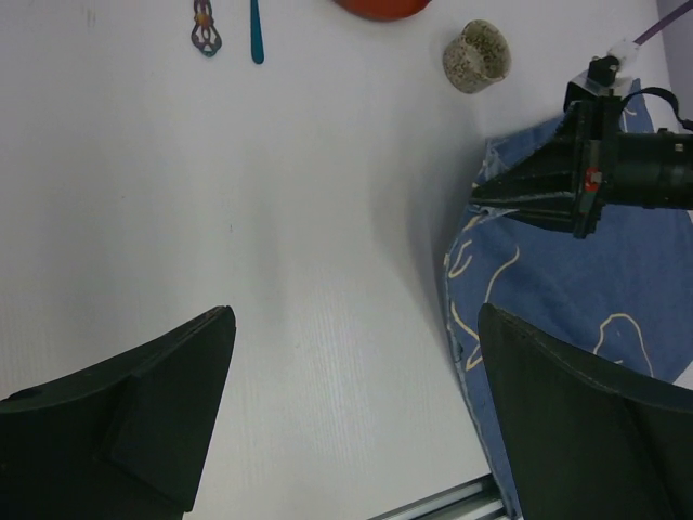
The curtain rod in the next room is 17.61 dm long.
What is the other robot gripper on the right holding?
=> The blue cloth
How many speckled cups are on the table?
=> There is one speckled cup.
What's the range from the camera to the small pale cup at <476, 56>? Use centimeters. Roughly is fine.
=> 51
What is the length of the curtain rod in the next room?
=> 17.61 dm
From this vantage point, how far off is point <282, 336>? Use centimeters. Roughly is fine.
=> 37
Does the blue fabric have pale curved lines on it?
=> Yes, the blue fabric has pale curved lines on it.
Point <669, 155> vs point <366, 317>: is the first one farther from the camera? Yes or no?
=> No
